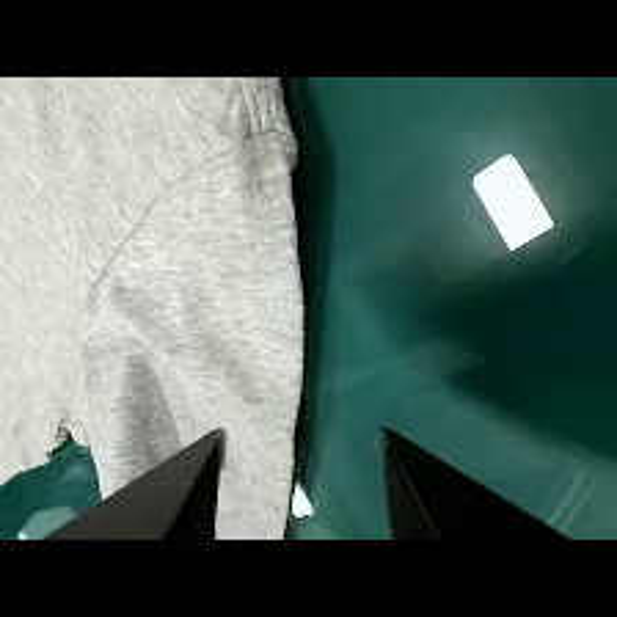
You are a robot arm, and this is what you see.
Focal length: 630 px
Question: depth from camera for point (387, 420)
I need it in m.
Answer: approximately 0.203 m

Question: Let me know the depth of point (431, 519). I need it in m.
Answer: approximately 0.119 m

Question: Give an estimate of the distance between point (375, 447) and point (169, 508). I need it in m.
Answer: approximately 0.101 m

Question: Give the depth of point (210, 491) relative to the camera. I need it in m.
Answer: approximately 0.154 m

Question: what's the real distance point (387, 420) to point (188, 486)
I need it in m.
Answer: approximately 0.088 m

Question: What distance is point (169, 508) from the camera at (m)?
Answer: approximately 0.125 m

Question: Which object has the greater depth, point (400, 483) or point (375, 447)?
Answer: point (375, 447)

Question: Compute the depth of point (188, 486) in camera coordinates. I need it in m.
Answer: approximately 0.135 m

